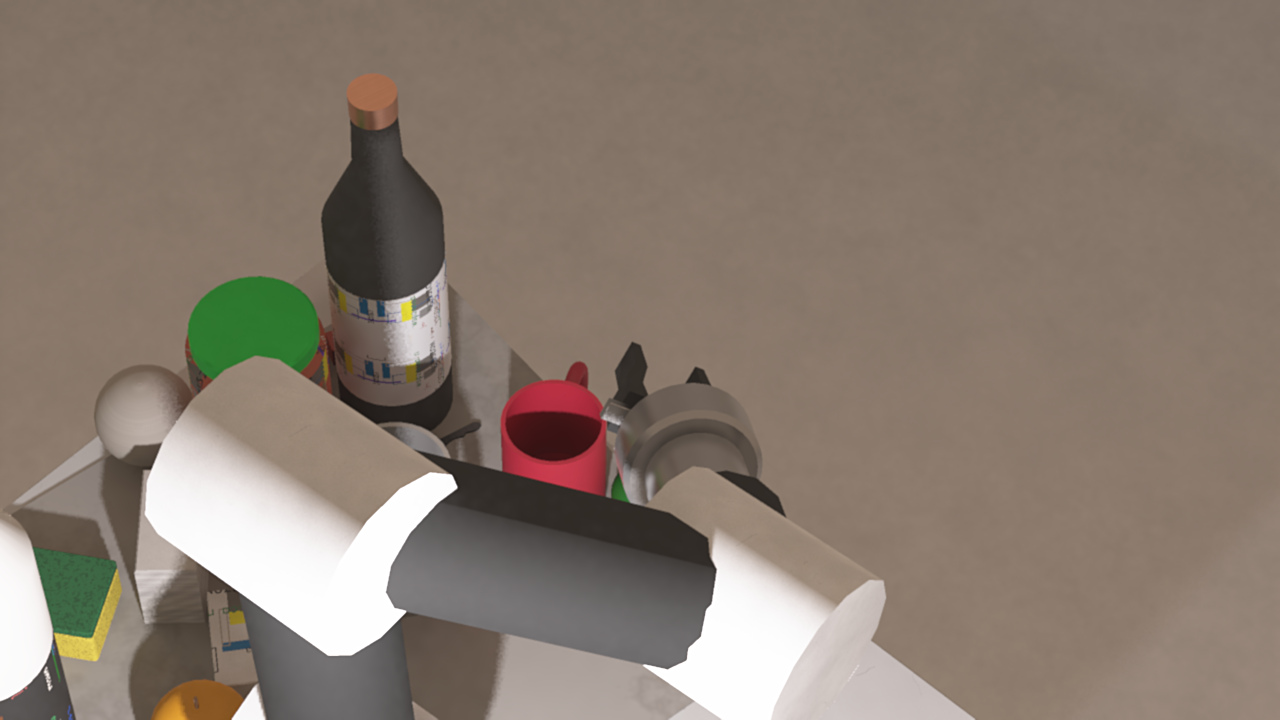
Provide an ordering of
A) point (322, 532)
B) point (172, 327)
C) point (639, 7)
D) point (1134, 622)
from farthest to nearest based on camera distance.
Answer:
1. point (639, 7)
2. point (172, 327)
3. point (1134, 622)
4. point (322, 532)

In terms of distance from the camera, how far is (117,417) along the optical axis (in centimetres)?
196.7

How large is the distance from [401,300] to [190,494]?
0.445 metres

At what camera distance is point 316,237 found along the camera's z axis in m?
3.186

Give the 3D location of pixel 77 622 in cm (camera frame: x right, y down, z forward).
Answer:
(-35.0, 16.3, 190.0)

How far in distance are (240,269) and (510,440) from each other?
127.8 cm

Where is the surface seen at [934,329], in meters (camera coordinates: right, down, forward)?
(0.301, -0.031, 3.124)

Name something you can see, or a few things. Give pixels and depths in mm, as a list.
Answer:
- ball [139, 411]: 1965 mm

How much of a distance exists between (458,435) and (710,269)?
1.163 m

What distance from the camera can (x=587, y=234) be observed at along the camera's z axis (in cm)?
319.3

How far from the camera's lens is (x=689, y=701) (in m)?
1.911

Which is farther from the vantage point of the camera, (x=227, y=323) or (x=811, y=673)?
(x=227, y=323)

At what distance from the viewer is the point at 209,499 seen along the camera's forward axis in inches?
58.28

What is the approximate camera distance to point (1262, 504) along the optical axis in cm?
299.7

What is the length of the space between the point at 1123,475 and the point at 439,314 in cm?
123.1

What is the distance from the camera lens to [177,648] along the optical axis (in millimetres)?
1929

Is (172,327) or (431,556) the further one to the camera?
(172,327)

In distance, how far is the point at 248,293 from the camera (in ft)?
6.280
